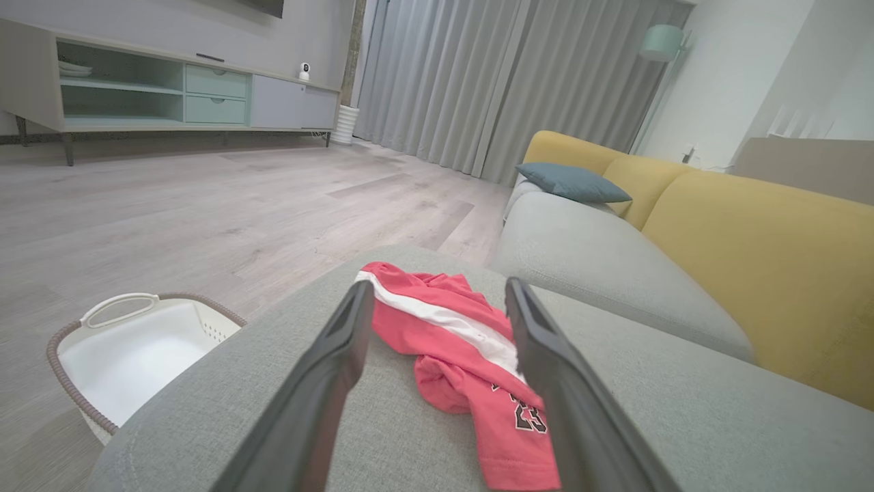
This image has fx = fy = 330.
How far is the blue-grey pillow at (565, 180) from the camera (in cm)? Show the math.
Physical size ≈ 64.3 cm
Edges: (517, 167), (631, 199)
Apparent size = sqrt((631 - 517)^2 + (199 - 167)^2) = 118 px
Distance = focal length * physical size / apparent size = 330 * 64.3 / 118 = 179.8 cm
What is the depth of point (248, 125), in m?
2.12
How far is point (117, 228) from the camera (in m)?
1.02
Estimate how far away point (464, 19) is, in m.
3.41
